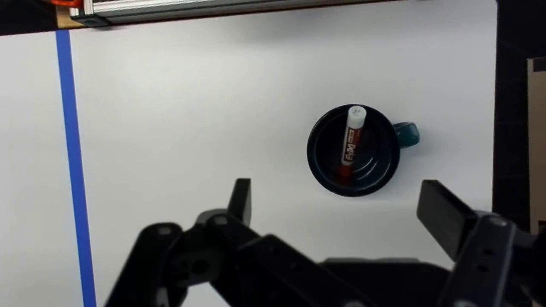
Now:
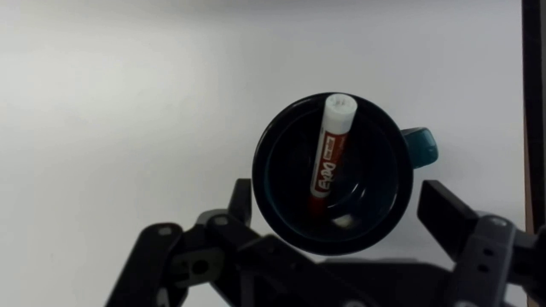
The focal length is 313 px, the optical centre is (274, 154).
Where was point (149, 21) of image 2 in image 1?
[237, 51]
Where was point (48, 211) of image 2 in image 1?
[178, 173]
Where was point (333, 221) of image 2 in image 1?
[355, 179]
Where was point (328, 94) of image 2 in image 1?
[350, 106]
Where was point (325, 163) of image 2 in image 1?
[349, 144]
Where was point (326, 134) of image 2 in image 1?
[349, 128]
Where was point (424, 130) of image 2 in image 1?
[410, 125]
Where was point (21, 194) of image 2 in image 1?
[162, 162]
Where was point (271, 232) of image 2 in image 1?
[316, 187]
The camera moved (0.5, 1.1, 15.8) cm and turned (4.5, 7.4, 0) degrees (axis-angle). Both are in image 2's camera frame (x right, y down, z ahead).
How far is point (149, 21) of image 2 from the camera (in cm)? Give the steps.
In image 1: (237, 51)
Lens distortion: small
With the camera's turn undone = (237, 51) rotated by (-4.5, -7.4, 0) degrees = (196, 76)
Disparity in y = 76 - 21 = 55 px
Pixels from centre = 76 - 154 = -78 px
Depth = (focal length × move down - pixels from centre × move ahead) / disparity = (313 × 1.1 - (-78) × 15.8) / 55 = (344.3 - (-1232.4)) / 55 = 1576.7 / 55 = 28.7 cm
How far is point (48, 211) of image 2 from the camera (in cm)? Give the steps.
In image 1: (178, 173)
Lens distortion: small
With the camera's turn undone = (178, 173) rotated by (-4.5, -7.4, 0) degrees = (131, 199)
Disparity in x = 131 - 48 = 83 px
Pixels from centre = 131 - 274 = -143 px
Depth = (focal length × move right - pixels from centre × move ahead) / disparity = (313 × 0.5 - (-143) × 15.8) / 83 = (156.5 - (-2259.4)) / 83 = 2415.9 / 83 = 29.1 cm
